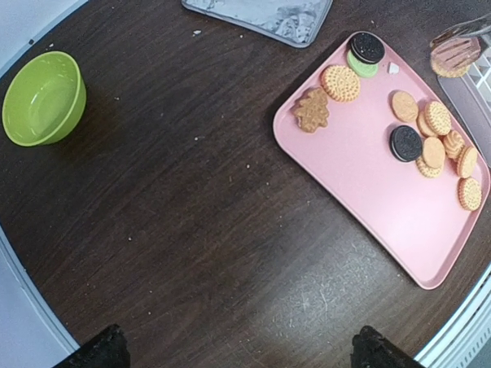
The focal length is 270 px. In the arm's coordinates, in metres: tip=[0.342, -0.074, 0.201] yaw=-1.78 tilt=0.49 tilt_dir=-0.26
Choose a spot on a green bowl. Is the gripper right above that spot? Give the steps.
Green bowl: at (45, 101)
Going straight down, the gripper lands at: (235, 265)
Error right in the image ≈ -0.238 m
Error up in the image ≈ 0.190 m
Image right, in the arm's axes = (cos(yaw), sin(yaw)) = (cos(-1.78), sin(-1.78)) = (-0.208, -0.978)
Image up, in the arm's axes = (-sin(yaw), cos(yaw)) = (0.978, -0.208)
Move = error right × image right + error up × image up = -0.238 × (-0.208, -0.978) + 0.190 × (0.978, -0.208) = (0.235, 0.193) m
Goal = tip + move = (0.342, -0.074) + (0.235, 0.193) = (0.577, 0.119) m
Length of the move = √(0.235² + 0.193²) = 0.304 m
Lined up (within 0.02 m)? 0.304 ≥ 0.02, so no
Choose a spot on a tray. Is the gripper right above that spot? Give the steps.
Tray: at (412, 212)
Going straight down, the gripper lands at: (235, 265)
Error right in the image ≈ 0.221 m
Error up in the image ≈ 0.056 m
Image right, in the arm's axes = (cos(yaw), sin(yaw)) = (cos(-1.78), sin(-1.78)) = (-0.208, -0.978)
Image up, in the arm's axes = (-sin(yaw), cos(yaw)) = (0.978, -0.208)
Move = error right × image right + error up × image up = 0.221 × (-0.208, -0.978) + 0.056 × (0.978, -0.208) = (0.009, -0.228) m
Goal = tip + move = (0.342, -0.074) + (0.009, -0.228) = (0.351, -0.302) m
Length of the move = √(0.009² + (-0.228)²) = 0.228 m
Lined up (within 0.02 m)? 0.228 ≥ 0.02, so no
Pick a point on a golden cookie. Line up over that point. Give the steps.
Golden cookie: at (341, 83)
Going straight down, the gripper lands at: (235, 265)
Error right in the image ≈ 0.124 m
Error up in the image ≈ 0.206 m
Image right, in the arm's axes = (cos(yaw), sin(yaw)) = (cos(-1.78), sin(-1.78)) = (-0.208, -0.978)
Image up, in the arm's axes = (-sin(yaw), cos(yaw)) = (0.978, -0.208)
Move = error right × image right + error up × image up = 0.124 × (-0.208, -0.978) + 0.206 × (0.978, -0.208) = (0.176, -0.164) m
Goal = tip + move = (0.342, -0.074) + (0.176, -0.164) = (0.518, -0.238) m
Length of the move = √(0.176² + (-0.164)²) = 0.241 m
Lined up before the move (within 0.02 m)? 0.241 ≥ 0.02, so no
